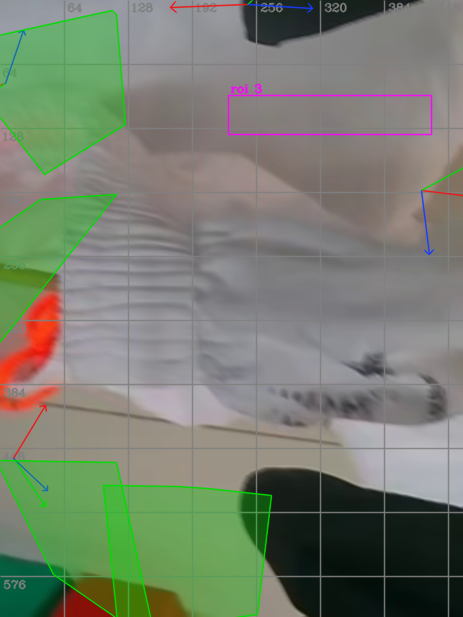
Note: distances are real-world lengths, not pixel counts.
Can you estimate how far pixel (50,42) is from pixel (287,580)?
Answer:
Roughly 27.1 cm in a straight line.
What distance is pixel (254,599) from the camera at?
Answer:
Roughly 47.8 cm.
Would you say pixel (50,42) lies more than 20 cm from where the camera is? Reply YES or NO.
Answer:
YES.
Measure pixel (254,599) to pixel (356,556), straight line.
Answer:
Approximately 45.2 cm.
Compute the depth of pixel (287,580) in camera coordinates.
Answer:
Estimated at 7.8 cm.
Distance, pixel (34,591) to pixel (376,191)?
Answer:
About 47.9 cm.
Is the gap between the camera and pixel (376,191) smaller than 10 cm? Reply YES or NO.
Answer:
NO.
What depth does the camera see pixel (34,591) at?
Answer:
It's 55.4 cm away.
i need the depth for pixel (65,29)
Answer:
27.8 cm.
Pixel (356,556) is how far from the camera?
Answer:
6.9 cm.
